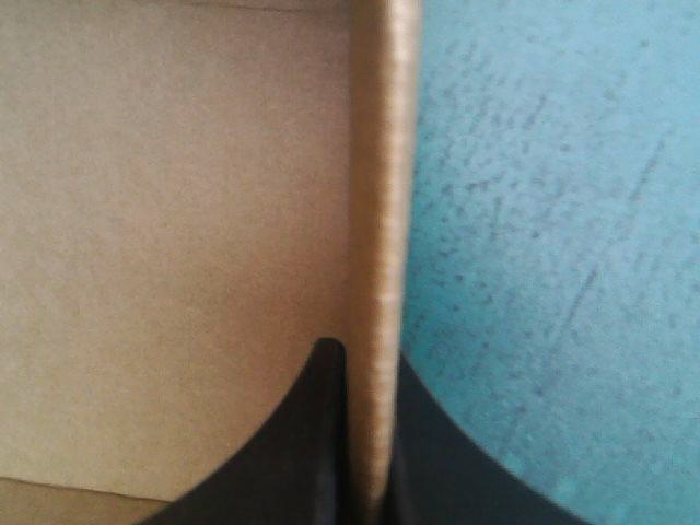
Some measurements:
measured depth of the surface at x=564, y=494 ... 212 millimetres
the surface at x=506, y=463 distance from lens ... 215 millimetres
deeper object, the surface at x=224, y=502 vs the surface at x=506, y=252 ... the surface at x=506, y=252
